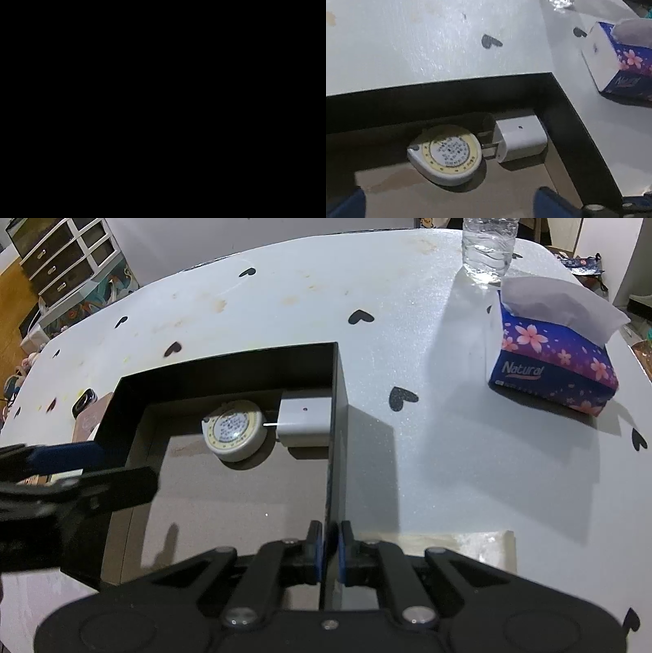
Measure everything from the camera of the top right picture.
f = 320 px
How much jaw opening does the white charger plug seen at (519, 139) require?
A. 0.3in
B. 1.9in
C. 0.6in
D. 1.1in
B. 1.9in
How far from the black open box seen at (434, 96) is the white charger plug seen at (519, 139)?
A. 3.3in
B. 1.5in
A. 3.3in
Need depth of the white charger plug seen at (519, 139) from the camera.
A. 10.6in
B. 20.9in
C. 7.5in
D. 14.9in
A. 10.6in
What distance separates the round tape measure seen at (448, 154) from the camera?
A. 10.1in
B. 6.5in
A. 10.1in
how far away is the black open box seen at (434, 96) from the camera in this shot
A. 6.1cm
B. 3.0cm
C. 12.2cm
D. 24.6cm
D. 24.6cm
